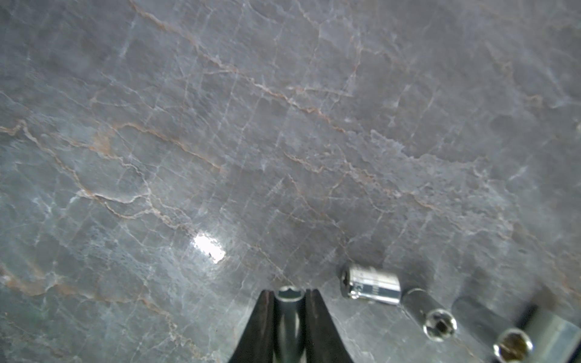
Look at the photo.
1. The spot at (135, 188) from the spot at (243, 78), distance? Answer in millimetres.
84 mm
2. What's the as-the-crow-flies distance from the spot at (426, 93) to the spot at (417, 26)? Answer in millimetres.
34 mm
3. Report the point-to-point distance between the spot at (63, 200) and the spot at (48, 24). Answer in millimetres.
91 mm
4. Camera-to-spot at (417, 26) range? Answer in millimetres.
110 mm
5. How far from the camera would you say the spot at (426, 93) is? Answer in millimetres.
112 mm
6. Estimate the distance between the camera and the spot at (243, 78). Answer in millimetres.
112 mm
7. Camera distance of the spot at (63, 200)? Answer in millimetres.
116 mm
8. At what distance from the camera does the spot at (276, 237) appear? Answer in millimetres.
116 mm
